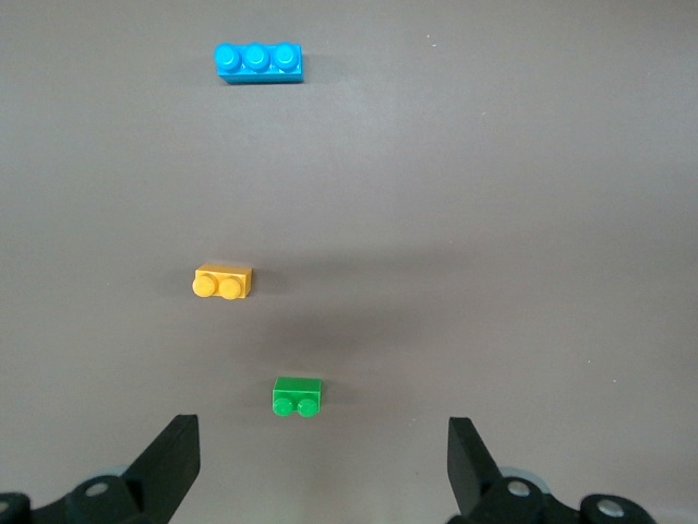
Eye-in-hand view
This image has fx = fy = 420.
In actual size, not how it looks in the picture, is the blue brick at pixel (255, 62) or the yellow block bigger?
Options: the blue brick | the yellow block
the blue brick

